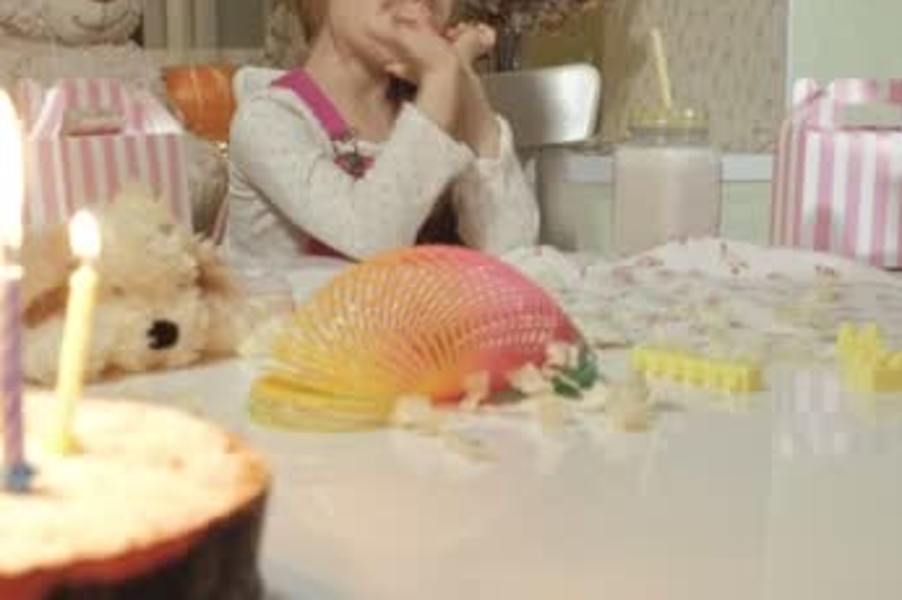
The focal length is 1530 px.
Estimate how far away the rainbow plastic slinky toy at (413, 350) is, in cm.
79.7
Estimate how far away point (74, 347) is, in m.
0.46
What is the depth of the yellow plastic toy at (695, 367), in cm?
85.1
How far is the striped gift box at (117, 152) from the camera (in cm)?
121.4
